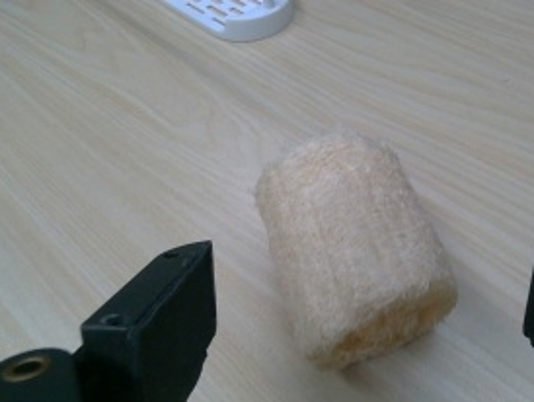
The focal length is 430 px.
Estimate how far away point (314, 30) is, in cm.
30.2
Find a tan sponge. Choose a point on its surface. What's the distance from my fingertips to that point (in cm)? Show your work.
Where the fingertips would meet: pixel (362, 258), depth ≈ 11.2 cm
Tan sponge: pixel (367, 283), depth ≈ 12.8 cm
Forward = object depth - fingertip depth = 12.8 - 11.2 = 1.6 cm
Right of the fingertips ≈ 0.3 cm
Down from the fingertips ≈ 0.9 cm
Distance = sqrt(forward^2 + right^2 + down^2) = sqrt(1.6^2 + 0.3^2 + 0.9^2) = 1.9 cm
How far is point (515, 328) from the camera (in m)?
0.181
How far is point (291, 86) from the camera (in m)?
0.270
